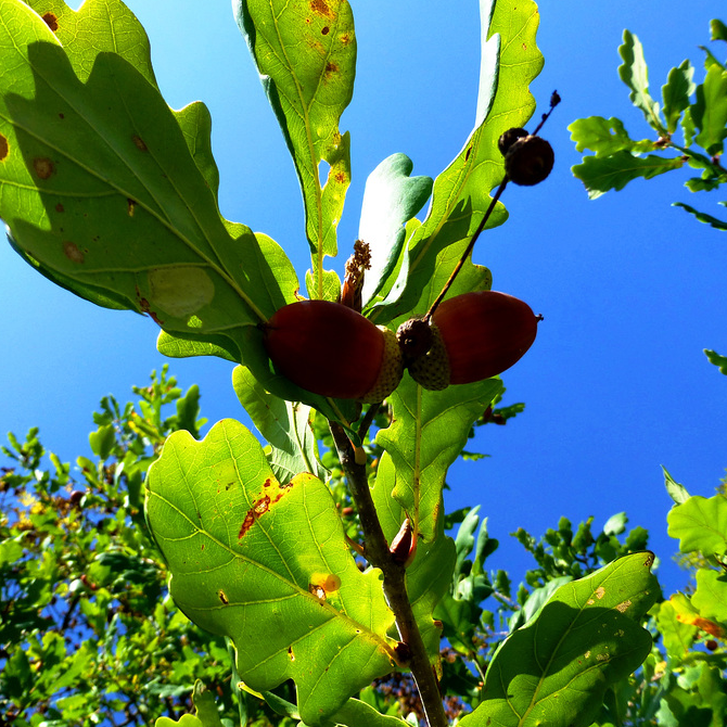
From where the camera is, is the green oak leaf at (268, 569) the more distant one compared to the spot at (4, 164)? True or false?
True
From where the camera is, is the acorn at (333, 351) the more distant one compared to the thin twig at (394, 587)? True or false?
False
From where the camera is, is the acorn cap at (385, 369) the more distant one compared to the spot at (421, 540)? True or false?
False
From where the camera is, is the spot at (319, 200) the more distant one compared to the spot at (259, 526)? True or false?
True
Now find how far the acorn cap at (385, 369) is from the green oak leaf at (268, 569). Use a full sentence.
Measured in 3D, the distance from the green oak leaf at (268, 569) to the acorn cap at (385, 369) is 4.5 cm.
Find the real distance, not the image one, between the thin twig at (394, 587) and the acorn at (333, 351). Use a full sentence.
The vector from the thin twig at (394, 587) to the acorn at (333, 351) has a length of 5.9 cm.
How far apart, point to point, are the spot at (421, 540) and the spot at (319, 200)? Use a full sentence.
Between the spot at (421, 540) and the spot at (319, 200), the distance is 8.2 cm.
